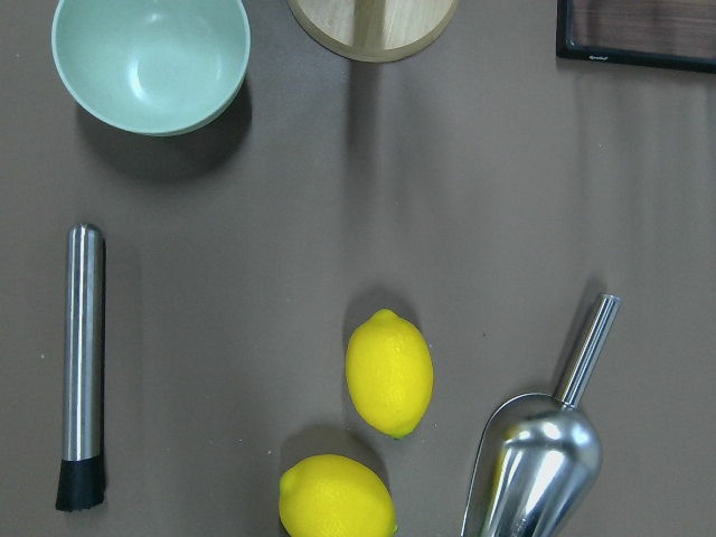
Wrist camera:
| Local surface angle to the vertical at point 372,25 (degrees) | 87 |
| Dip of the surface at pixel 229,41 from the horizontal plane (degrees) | 60 |
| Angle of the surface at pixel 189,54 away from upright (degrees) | 85 |
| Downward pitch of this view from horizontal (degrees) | 84 |
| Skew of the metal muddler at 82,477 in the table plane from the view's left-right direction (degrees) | 88 |
